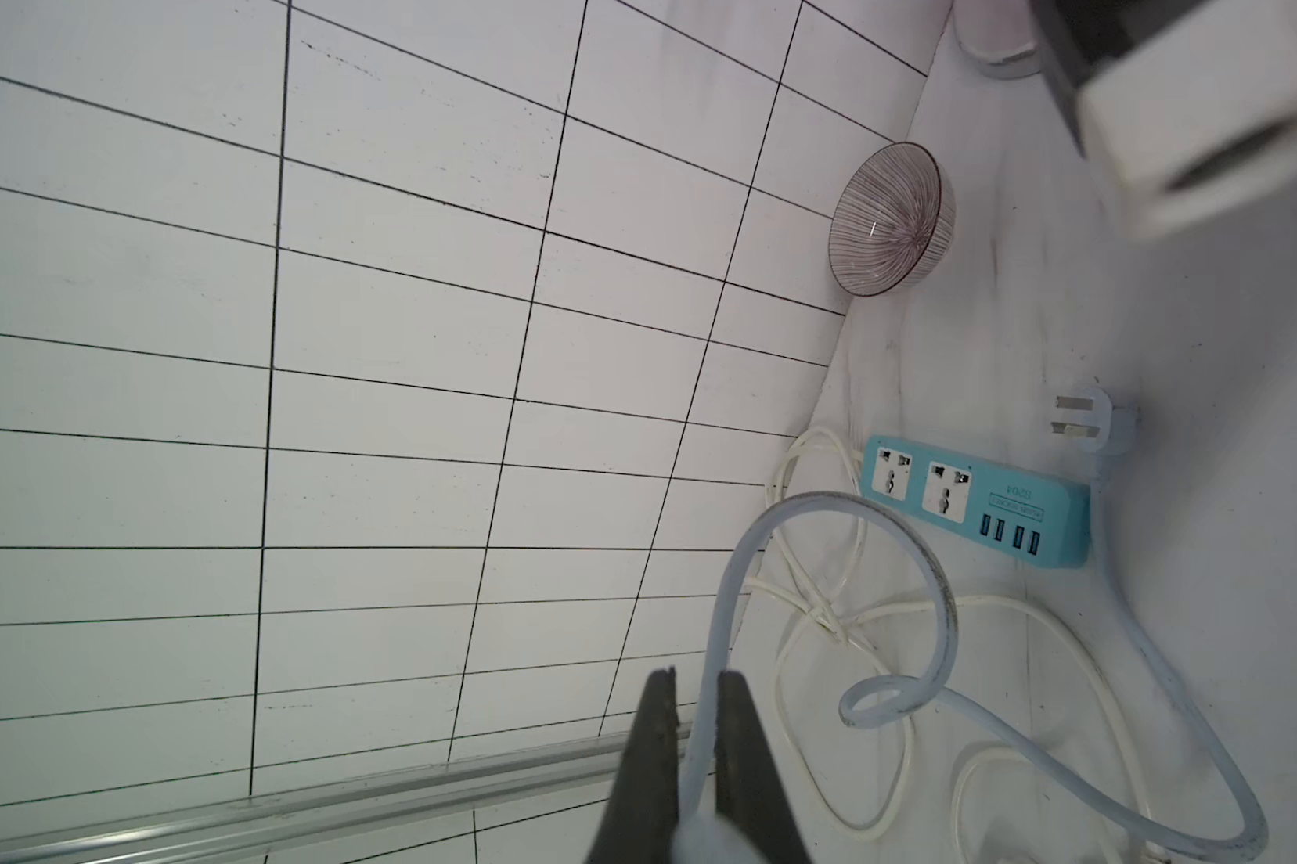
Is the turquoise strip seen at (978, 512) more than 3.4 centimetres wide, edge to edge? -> yes
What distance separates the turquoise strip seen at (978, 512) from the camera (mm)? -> roughly 337 millimetres
